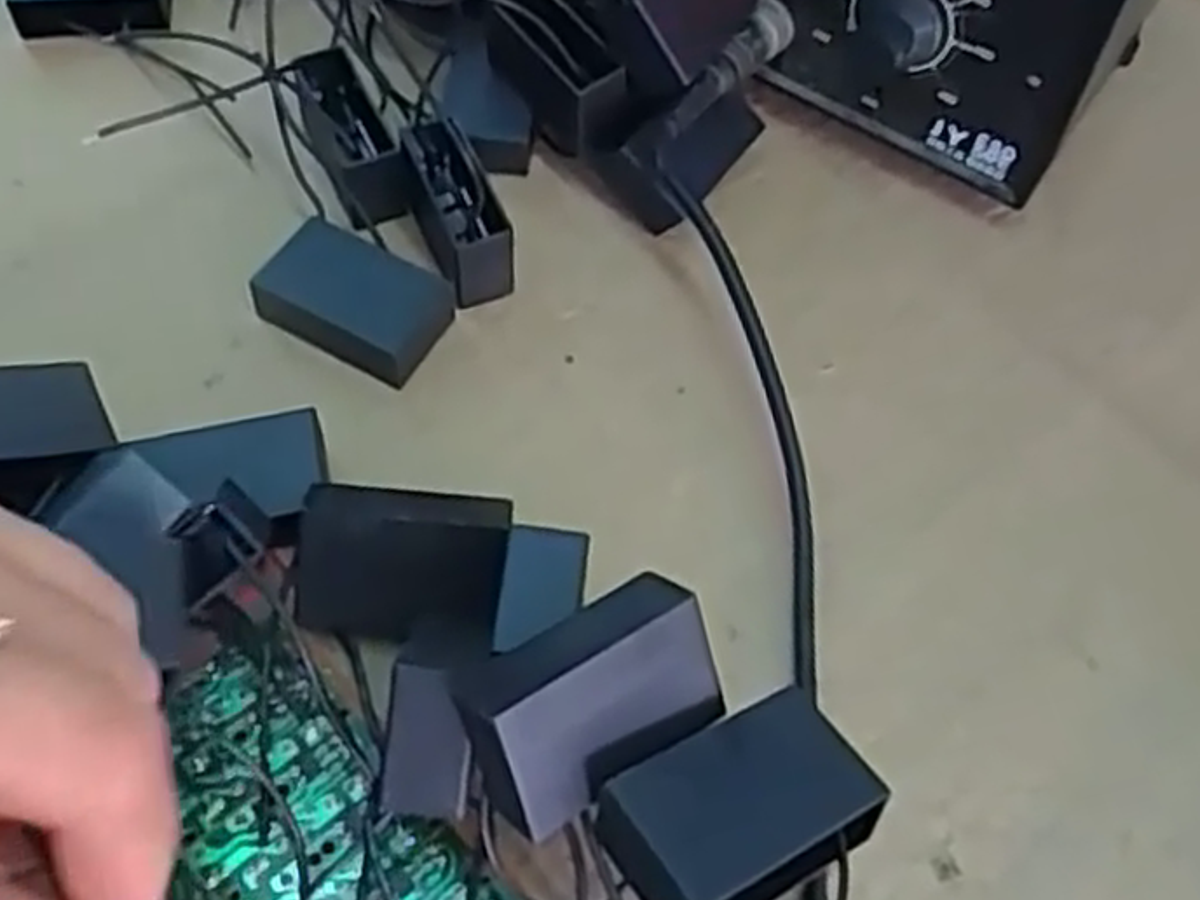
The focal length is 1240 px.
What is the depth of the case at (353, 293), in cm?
34.2
